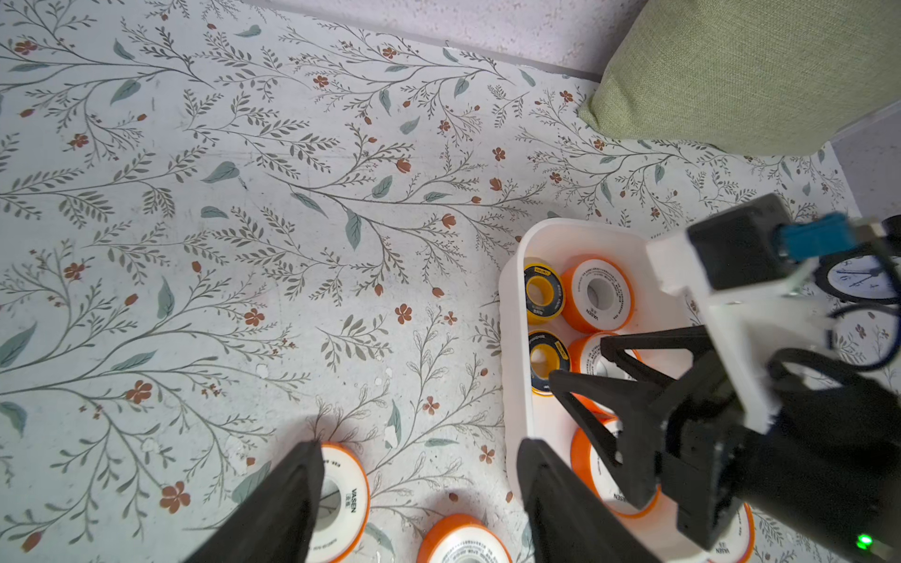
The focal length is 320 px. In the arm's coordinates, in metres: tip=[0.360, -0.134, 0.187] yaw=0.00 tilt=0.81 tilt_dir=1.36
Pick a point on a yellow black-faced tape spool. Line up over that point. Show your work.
Yellow black-faced tape spool: at (545, 298)
Going straight down, the gripper lands at: (384, 414)
Gap right in the image ≈ 0.153 m
Gap up in the image ≈ 0.098 m
Image right, in the arm's axes = (cos(yaw), sin(yaw)) = (cos(0.00), sin(0.00)) = (1.000, 0.000)
Image up, in the arm's axes = (-sin(yaw), cos(yaw)) = (0.000, 1.000)
Move = gap right × image right + gap up × image up = 0.153 × (1.000, 0.000) + 0.098 × (0.000, 1.000) = (0.153, 0.098) m
New position = tip + move = (0.360, -0.134) + (0.153, 0.098) = (0.513, -0.036) m
Distance to move = √(0.153² + 0.098²) = 0.182 m
Lined up before moving (within 0.02 m)? 0.182 ≥ 0.02, so no
